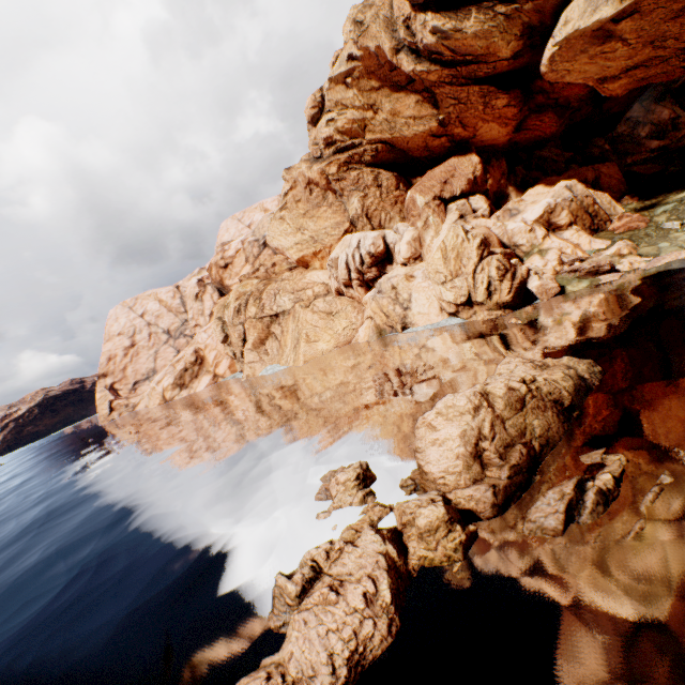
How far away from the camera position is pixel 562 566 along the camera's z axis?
23.3ft

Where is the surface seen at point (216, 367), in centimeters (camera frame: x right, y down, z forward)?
(-2449, 490, 6669)

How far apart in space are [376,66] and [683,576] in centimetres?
4486

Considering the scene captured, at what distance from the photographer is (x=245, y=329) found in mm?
55812

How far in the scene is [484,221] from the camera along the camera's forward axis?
3547cm

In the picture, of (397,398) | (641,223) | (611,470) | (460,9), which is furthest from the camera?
(641,223)

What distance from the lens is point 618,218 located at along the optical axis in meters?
32.5

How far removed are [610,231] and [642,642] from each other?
120ft

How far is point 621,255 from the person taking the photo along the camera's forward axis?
2770 centimetres

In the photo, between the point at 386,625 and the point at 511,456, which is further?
the point at 511,456

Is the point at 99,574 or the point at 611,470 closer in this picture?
the point at 611,470

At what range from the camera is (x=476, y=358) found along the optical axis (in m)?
21.1

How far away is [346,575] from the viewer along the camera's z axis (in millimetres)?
8398

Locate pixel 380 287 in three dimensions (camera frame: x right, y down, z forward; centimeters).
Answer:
(451, -654, 4062)

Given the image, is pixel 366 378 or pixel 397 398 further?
pixel 366 378

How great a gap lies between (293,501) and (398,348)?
20535 mm

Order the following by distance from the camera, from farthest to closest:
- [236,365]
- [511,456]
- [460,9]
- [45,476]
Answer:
1. [236,365]
2. [45,476]
3. [460,9]
4. [511,456]

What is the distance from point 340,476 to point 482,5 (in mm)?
33995

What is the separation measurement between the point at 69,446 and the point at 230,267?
1788 inches

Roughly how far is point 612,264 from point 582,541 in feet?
85.4

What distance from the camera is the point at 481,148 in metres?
42.2

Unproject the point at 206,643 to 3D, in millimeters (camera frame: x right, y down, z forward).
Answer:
(-3533, 7800, 8867)

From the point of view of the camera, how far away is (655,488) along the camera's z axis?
781 cm
